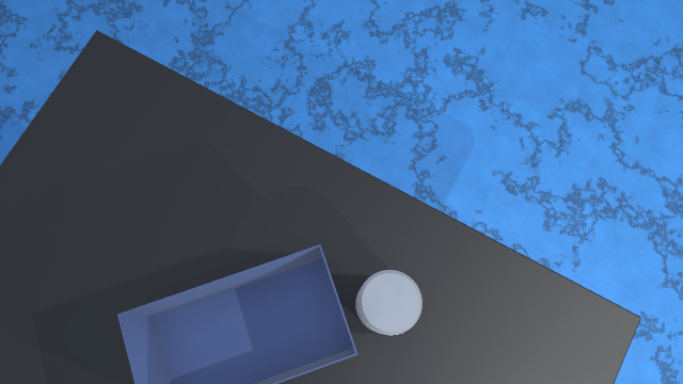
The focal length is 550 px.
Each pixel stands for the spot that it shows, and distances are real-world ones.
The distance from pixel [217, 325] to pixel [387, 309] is 0.243 m.
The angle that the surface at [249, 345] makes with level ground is 0 degrees.
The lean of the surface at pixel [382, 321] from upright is 90 degrees.
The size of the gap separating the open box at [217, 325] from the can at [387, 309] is 0.018 m.
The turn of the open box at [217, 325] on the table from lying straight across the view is 19 degrees.
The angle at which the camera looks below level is 77 degrees.
